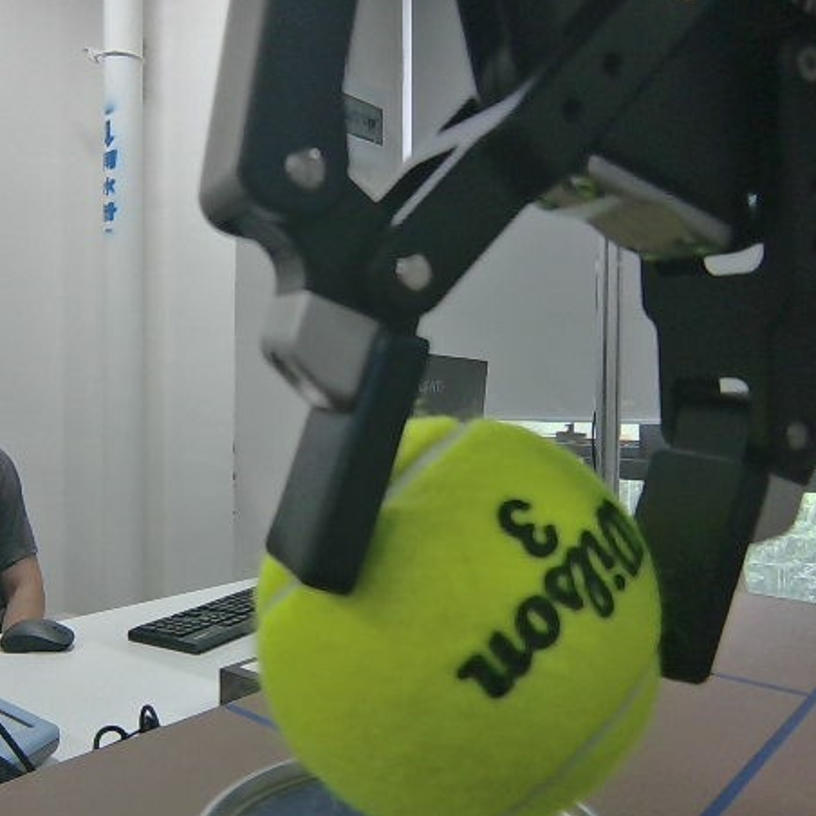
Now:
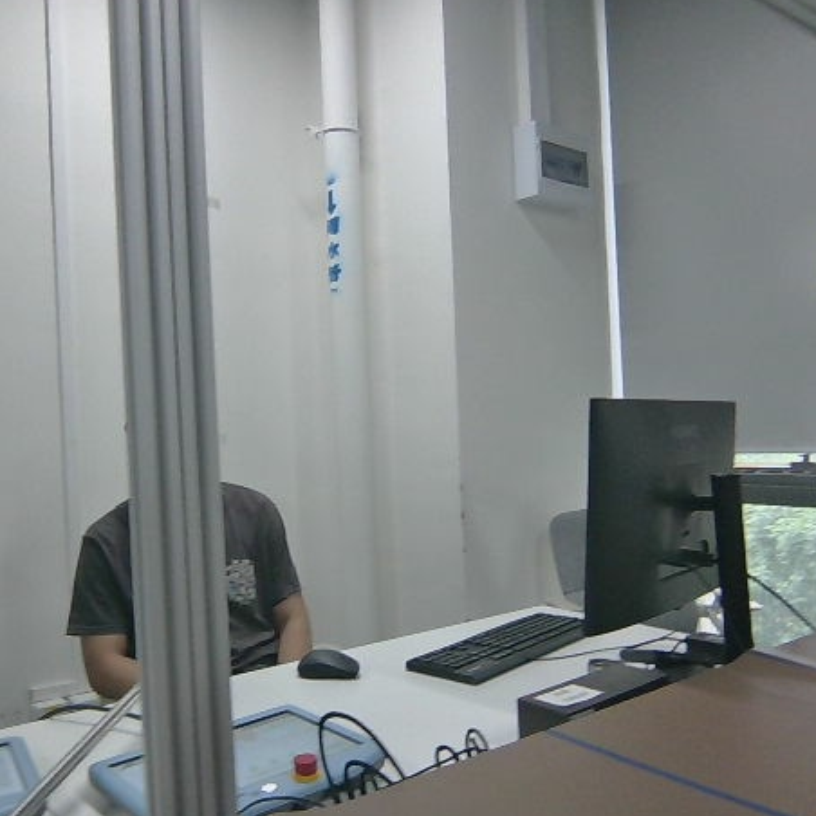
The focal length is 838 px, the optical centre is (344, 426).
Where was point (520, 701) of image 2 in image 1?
[223, 671]
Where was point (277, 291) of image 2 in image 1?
[45, 226]
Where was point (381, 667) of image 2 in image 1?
[101, 637]
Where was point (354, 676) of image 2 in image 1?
[65, 648]
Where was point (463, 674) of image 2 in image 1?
[186, 642]
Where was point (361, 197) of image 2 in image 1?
[143, 132]
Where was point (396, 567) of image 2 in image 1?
[165, 530]
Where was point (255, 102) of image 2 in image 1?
[27, 12]
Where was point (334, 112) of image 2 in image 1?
[116, 35]
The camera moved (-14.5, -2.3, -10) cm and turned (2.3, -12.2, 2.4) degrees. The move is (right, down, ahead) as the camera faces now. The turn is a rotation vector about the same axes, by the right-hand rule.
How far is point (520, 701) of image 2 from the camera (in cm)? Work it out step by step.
In image 1: (223, 671)
Lens distortion: small
Corrected for the turn = (223, 671) rotated by (-2.3, 12.2, -2.4) degrees = (413, 707)
Disparity in x = 413 − 520 = -107 px
Pixels from centre = 413 − 344 = 69 px
Depth = (focal length × move right − pixels from centre × move ahead) / disparity = (838 × (-14.5) − 69 × (-10)) / (-107) = (-12151 − (-690)) / (-107) = -11461 / (-107) = 107.1 cm
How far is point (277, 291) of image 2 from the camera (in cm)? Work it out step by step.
In image 1: (45, 226)
Lens distortion: small
Corrected for the turn = (45, 226) rotated by (-2.3, 12.2, -2.4) degrees = (229, 279)
Disparity in x = 229 − 277 = -48 px
Pixels from centre = 229 − 344 = -115 px
Depth = (focal length × move right − pixels from centre × move ahead) / disparity = (838 × (-14.5) − (-115) × (-10)) / (-48) = (-12151 − 1150) / (-48) = -13301 / (-48) = 277.1 cm
